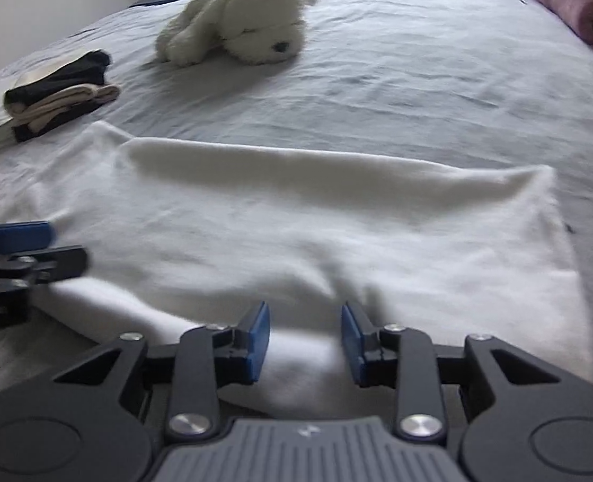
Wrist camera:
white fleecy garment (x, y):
(303,225)
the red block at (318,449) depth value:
Not in frame.
